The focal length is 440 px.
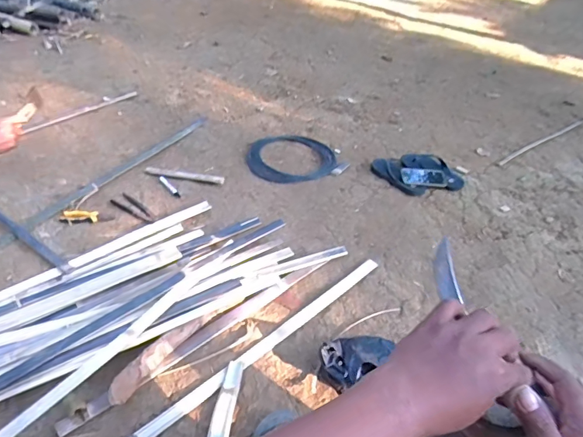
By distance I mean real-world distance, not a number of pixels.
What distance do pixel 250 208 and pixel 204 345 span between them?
1.751 ft

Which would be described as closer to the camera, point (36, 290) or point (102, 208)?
point (36, 290)

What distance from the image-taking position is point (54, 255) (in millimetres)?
1237

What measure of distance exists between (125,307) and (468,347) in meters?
0.846

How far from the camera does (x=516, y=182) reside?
182.0cm

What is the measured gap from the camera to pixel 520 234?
4.946ft

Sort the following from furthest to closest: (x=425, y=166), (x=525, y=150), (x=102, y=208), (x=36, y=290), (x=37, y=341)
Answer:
(x=525, y=150), (x=425, y=166), (x=102, y=208), (x=36, y=290), (x=37, y=341)

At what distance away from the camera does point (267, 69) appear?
2.838 m

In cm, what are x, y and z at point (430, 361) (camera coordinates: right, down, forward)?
(11.6, 12.0, 37.1)

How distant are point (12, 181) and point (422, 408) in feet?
5.227

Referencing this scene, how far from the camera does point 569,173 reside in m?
1.999

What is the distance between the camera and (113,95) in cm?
219.0

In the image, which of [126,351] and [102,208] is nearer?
[126,351]

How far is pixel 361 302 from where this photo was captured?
118.9 centimetres

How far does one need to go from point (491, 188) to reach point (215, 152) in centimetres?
110.2

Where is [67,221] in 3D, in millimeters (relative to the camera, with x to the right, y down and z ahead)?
(-690, 8, 1362)

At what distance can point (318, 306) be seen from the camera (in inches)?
45.89

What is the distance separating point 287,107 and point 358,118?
0.361 metres

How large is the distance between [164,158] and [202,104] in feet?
1.738

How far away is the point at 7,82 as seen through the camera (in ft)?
7.460

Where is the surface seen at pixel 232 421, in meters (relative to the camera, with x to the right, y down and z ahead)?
(-0.119, 0.410, 0.892)

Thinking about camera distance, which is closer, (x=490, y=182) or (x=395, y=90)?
(x=490, y=182)

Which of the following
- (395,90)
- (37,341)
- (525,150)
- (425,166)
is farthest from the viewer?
(395,90)
